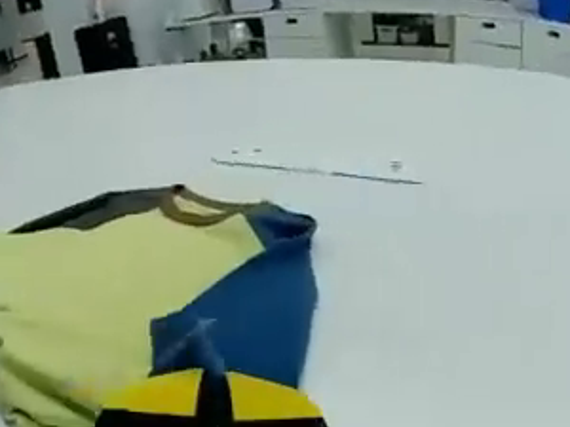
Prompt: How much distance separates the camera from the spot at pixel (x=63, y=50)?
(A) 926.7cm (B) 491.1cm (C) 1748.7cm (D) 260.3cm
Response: (D)

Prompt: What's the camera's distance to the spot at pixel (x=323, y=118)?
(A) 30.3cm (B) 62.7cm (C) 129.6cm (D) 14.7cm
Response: (B)

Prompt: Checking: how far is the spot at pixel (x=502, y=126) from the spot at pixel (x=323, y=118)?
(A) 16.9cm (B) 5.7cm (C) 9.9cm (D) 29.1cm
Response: (D)

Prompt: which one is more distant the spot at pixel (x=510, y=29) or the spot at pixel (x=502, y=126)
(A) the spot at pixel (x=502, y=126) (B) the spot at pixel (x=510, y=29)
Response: (B)

